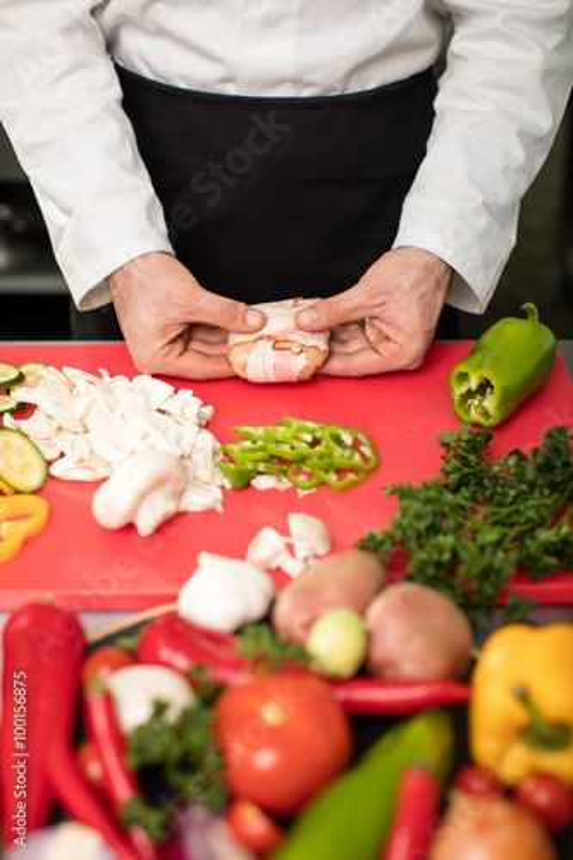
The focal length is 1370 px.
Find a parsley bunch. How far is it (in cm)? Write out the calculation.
Position in the image: (484, 520)
Edge pixels: (384, 561), (572, 473)
Size in pixels = sqrt((572 - 384)**2 + (561 - 473)**2) = 208 px
Actual size ~ 15.1 cm
Depth = focal length * actual size / size in pixels = 1370 * 15.1 / 208 = 99.5 cm
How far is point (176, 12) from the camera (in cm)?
121.4
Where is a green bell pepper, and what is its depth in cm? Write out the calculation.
Position in the image: (503, 368)
Edge pixels: (460, 418), (542, 324)
Size in pixels = sqrt((542 - 460)**2 + (418 - 324)**2) = 125 px
Actual size ~ 10.8 cm
Depth = focal length * actual size / size in pixels = 1370 * 10.8 / 125 = 118.4 cm
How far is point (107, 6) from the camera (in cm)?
122.9
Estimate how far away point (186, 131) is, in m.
1.278
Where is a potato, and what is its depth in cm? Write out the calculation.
Position in the image: (327, 590)
Edge pixels: (272, 623), (379, 561)
Size in pixels = sqrt((379 - 272)**2 + (623 - 561)**2) = 124 px
Actual size ~ 8.1 cm
Depth = focal length * actual size / size in pixels = 1370 * 8.1 / 124 = 89.5 cm
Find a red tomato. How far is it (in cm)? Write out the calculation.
Position in the image: (281, 738)
Edge pixels: (267, 810), (295, 673)
Size in pixels = sqrt((295 - 267)**2 + (810 - 673)**2) = 140 px
Actual size ~ 8.0 cm
Depth = focal length * actual size / size in pixels = 1370 * 8.0 / 140 = 78.3 cm
